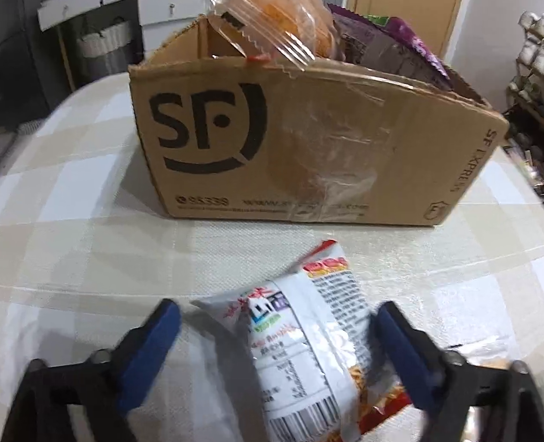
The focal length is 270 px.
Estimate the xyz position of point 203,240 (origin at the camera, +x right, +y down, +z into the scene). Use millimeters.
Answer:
(-40, 11, 151)

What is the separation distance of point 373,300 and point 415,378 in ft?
0.20

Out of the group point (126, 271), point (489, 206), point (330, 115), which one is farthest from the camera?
point (489, 206)

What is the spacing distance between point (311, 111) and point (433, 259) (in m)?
0.11

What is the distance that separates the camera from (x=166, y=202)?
5.85 inches

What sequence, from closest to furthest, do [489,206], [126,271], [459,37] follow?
1. [126,271]
2. [489,206]
3. [459,37]

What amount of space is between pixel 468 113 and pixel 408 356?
0.368ft

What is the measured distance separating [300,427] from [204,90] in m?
0.13

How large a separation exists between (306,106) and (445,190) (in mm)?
99

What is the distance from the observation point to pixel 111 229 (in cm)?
15.1

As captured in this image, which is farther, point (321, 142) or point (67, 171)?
point (67, 171)

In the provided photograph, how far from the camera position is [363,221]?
0.516 ft

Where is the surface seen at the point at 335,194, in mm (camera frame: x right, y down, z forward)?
(34, -15, 140)

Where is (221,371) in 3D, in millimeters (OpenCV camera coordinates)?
(-23, 68, 104)

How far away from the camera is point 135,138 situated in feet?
0.70

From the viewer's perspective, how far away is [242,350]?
0.11m

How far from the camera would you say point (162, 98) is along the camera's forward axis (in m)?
0.10

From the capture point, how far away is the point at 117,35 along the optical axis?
1.06 meters

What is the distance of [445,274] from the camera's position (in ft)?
0.44

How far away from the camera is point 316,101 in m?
0.10

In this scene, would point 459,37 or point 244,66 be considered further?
point 459,37

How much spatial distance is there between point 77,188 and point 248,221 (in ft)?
0.48

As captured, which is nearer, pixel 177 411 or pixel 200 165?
pixel 177 411
